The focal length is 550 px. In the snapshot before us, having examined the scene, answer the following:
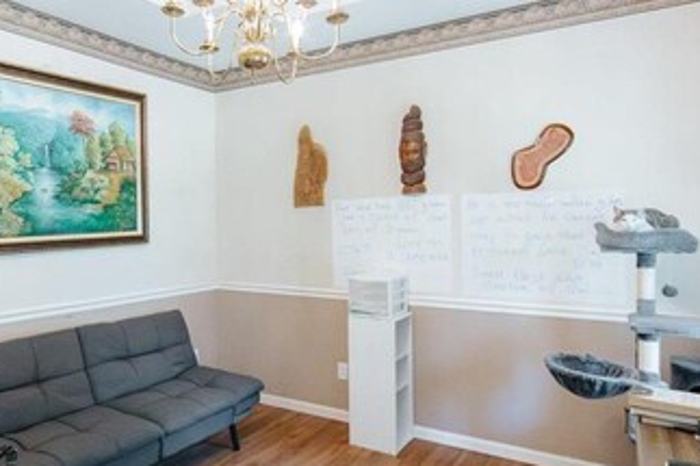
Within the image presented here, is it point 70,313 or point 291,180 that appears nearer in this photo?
point 70,313

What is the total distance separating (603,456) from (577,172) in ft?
5.09

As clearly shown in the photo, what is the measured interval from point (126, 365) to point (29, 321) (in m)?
0.64

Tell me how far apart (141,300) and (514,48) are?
113 inches

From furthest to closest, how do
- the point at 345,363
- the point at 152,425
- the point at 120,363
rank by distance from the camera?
the point at 345,363, the point at 120,363, the point at 152,425

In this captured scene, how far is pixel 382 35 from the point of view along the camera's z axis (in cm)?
376

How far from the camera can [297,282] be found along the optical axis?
4149 millimetres

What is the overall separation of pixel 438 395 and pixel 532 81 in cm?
200

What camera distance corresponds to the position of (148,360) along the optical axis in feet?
11.0

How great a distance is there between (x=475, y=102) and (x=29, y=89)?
266cm

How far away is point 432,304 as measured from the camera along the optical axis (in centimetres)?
372

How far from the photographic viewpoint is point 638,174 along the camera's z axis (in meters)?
3.25

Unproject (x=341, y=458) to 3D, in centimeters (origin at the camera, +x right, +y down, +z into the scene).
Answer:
(-9, 136, 342)

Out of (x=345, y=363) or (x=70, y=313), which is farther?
(x=345, y=363)

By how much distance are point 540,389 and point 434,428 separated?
2.31 feet

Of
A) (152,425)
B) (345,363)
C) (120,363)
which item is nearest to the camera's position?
(152,425)

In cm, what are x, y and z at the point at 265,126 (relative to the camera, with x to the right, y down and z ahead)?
(-69, -83, 423)

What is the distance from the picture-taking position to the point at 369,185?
153 inches

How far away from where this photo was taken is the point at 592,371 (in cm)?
269

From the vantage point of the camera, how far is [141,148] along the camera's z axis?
3.67 metres

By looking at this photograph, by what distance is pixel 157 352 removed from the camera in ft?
11.5

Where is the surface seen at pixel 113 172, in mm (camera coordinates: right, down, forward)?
(-1586, -404, 3435)

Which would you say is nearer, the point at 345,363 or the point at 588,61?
the point at 588,61
